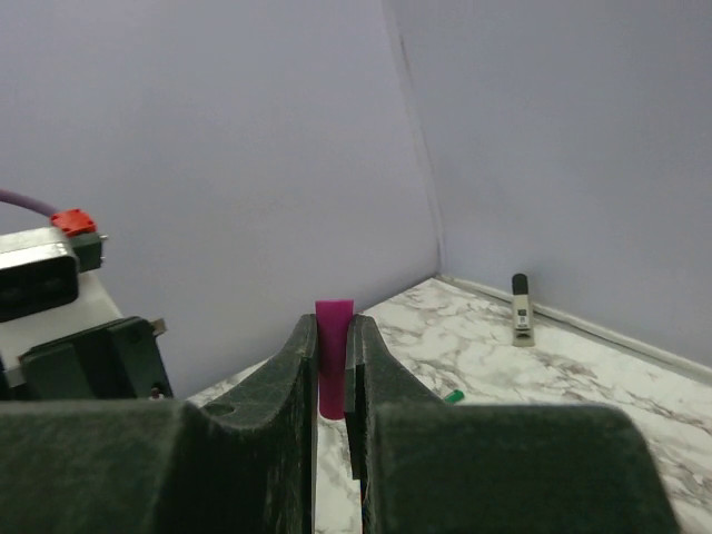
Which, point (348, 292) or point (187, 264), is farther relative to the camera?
point (348, 292)

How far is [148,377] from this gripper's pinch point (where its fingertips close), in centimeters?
14.7

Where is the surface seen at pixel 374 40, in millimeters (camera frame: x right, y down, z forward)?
(30, -424, 809)

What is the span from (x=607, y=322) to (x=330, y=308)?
0.683m

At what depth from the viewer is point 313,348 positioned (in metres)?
0.113

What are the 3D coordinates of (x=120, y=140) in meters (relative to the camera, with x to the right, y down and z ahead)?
(-0.349, -0.189, 0.639)

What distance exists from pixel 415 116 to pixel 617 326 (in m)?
0.534

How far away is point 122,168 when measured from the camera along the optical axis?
2.133ft

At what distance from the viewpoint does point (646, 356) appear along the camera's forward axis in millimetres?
615

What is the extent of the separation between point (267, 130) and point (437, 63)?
33.0cm

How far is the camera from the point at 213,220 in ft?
2.420

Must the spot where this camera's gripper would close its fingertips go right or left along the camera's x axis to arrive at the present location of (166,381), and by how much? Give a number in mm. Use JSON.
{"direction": "left", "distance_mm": 102}

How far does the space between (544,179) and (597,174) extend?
0.092 meters

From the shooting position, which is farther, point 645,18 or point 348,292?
point 348,292

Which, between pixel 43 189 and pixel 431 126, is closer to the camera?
pixel 43 189

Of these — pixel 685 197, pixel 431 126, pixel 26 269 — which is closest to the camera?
pixel 26 269

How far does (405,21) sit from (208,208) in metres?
0.504

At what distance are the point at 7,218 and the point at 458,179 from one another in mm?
734

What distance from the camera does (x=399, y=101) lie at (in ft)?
2.847

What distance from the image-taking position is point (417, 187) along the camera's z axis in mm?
940

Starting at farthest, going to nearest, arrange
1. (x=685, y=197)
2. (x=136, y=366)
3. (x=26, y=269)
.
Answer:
(x=685, y=197), (x=136, y=366), (x=26, y=269)

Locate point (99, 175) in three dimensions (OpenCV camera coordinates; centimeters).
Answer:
(-37.9, -13.8, 63.7)

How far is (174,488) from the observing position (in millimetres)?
35

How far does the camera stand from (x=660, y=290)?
0.594 metres

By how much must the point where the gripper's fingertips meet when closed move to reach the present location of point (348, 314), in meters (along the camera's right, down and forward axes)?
(0.004, -0.004, -0.009)

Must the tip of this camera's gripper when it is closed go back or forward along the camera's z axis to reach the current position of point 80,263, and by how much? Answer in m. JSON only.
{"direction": "forward", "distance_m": 0.088}

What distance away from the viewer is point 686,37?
0.464 metres
